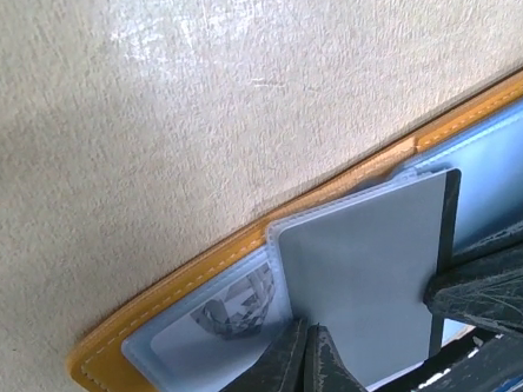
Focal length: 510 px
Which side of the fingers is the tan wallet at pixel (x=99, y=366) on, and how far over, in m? Left by 0.047m
